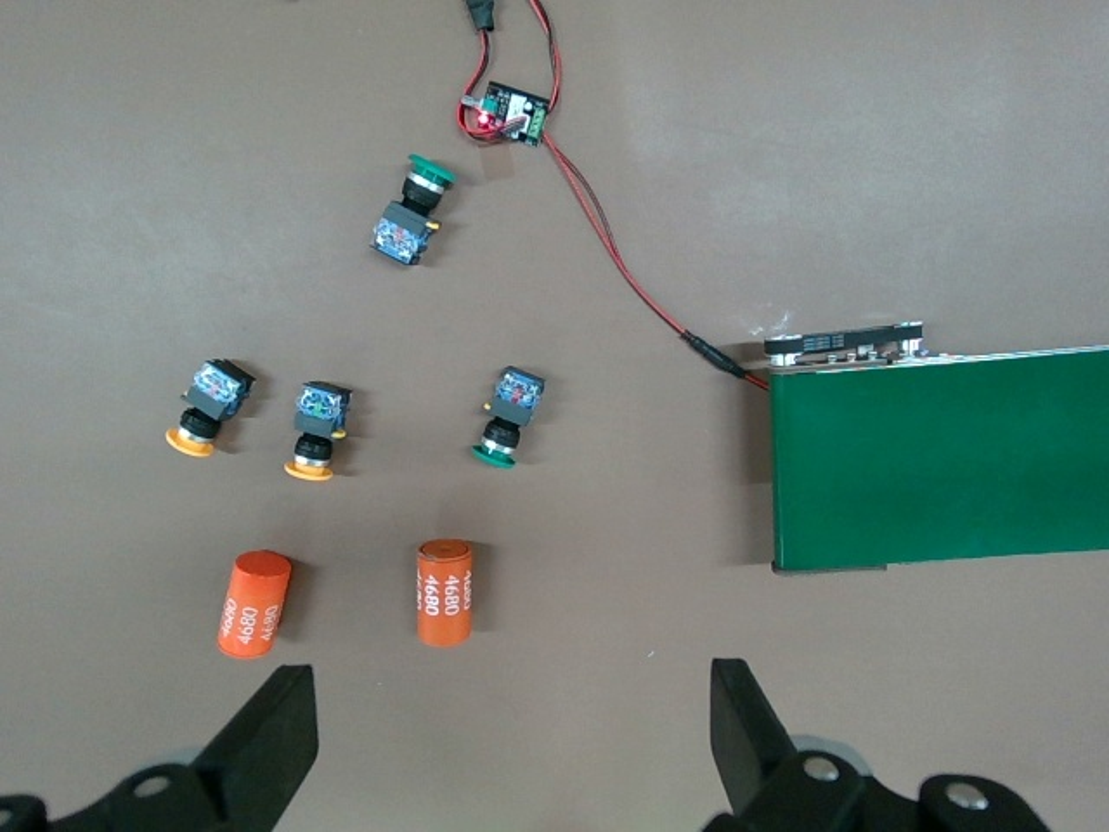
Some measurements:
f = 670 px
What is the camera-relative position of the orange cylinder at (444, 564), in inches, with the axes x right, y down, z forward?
(-3.7, 4.5, 21.6)
